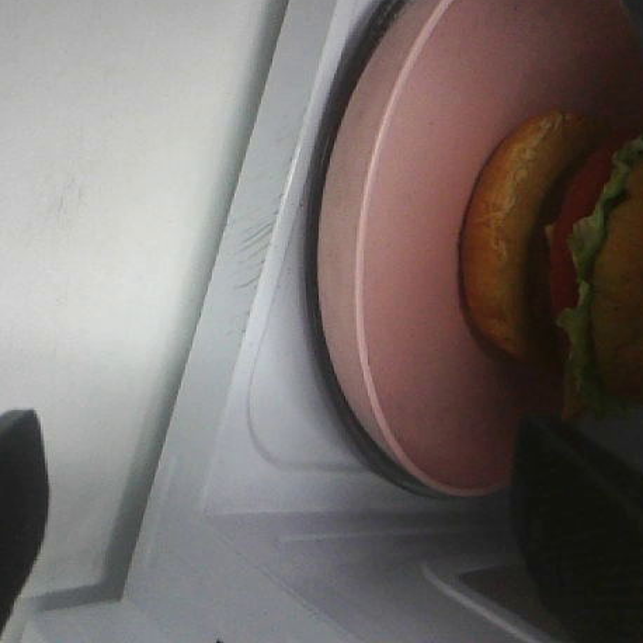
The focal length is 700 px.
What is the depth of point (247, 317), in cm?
22.8
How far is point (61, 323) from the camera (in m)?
0.242
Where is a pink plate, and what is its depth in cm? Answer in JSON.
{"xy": [494, 47], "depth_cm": 26.9}
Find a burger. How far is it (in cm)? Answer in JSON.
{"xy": [594, 249], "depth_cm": 24.8}
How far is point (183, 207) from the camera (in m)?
0.266
